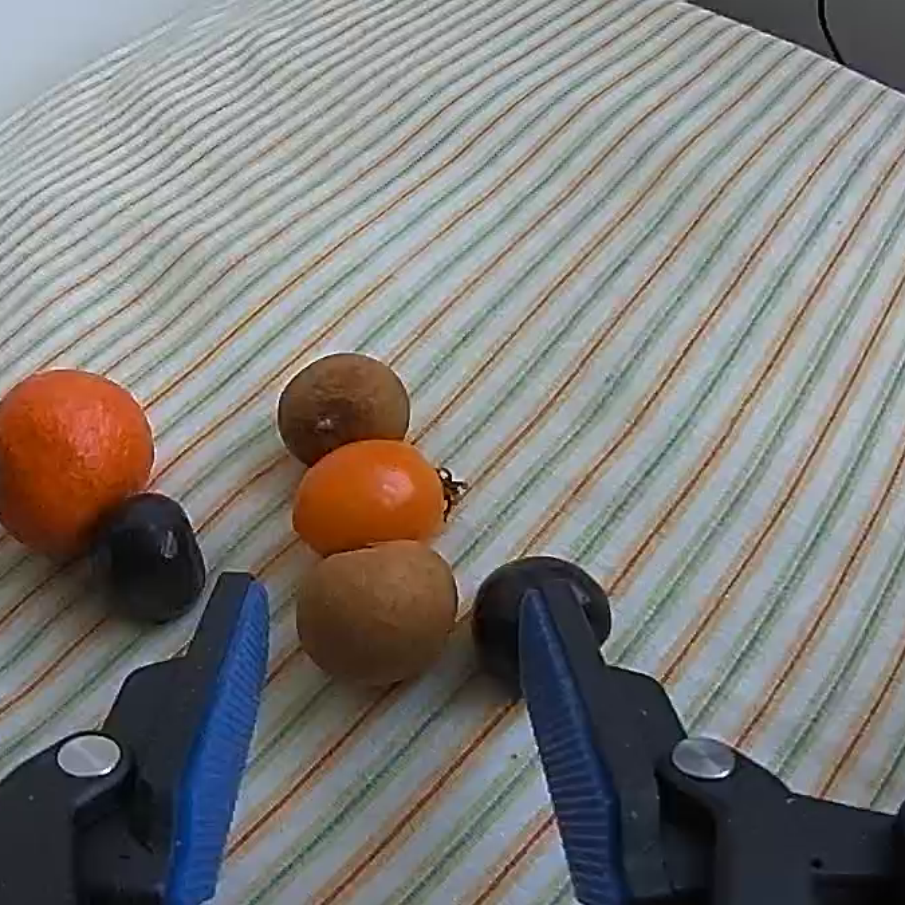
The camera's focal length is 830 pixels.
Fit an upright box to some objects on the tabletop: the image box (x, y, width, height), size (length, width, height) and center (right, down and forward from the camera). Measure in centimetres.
- round brown fruit: [296, 540, 163, 144]; [2.7, 1.9, 2.1]; [-1.2, 3.0, 14.0] cm

